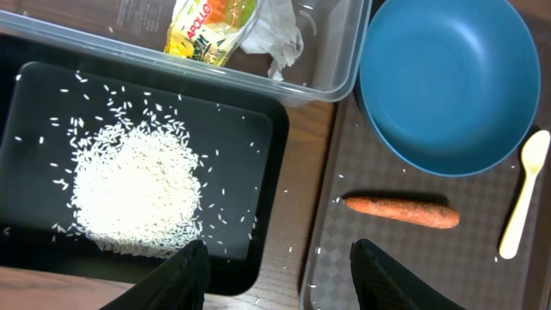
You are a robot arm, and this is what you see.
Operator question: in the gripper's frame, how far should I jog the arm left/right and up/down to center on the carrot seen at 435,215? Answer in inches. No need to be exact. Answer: Right: 7in and down: 5in
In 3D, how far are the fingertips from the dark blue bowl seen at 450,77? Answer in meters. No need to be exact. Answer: 0.33m
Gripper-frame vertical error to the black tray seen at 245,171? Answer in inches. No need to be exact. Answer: Down: 3in
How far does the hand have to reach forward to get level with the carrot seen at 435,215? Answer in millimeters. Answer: 167mm
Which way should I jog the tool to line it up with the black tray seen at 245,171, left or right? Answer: Left
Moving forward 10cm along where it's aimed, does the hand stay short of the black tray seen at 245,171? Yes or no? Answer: Yes
